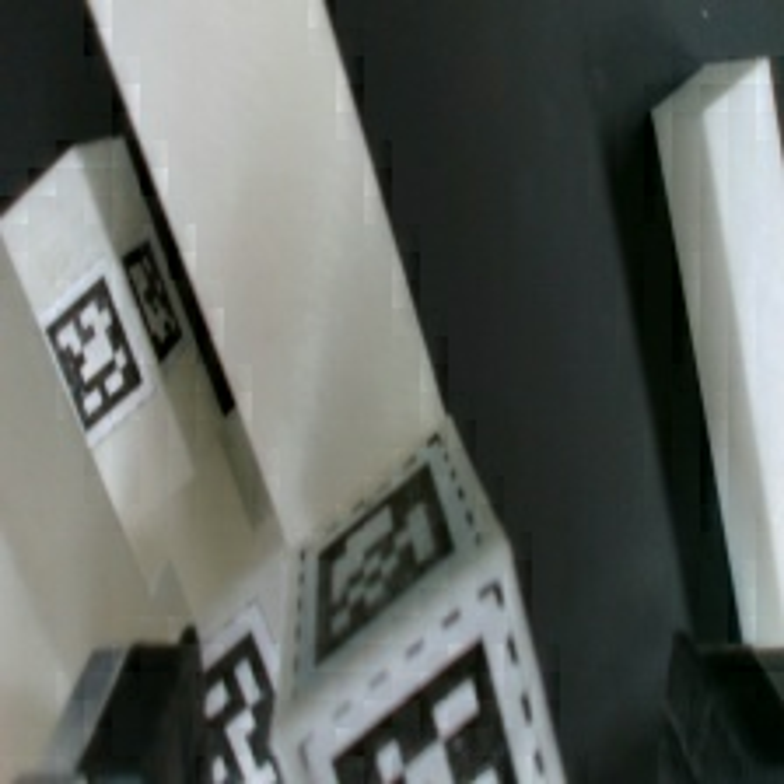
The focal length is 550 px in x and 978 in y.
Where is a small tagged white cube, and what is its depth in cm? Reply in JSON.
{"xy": [411, 652], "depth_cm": 6.5}
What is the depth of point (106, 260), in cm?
15.0
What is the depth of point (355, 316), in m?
0.090
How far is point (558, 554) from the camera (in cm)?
21.2
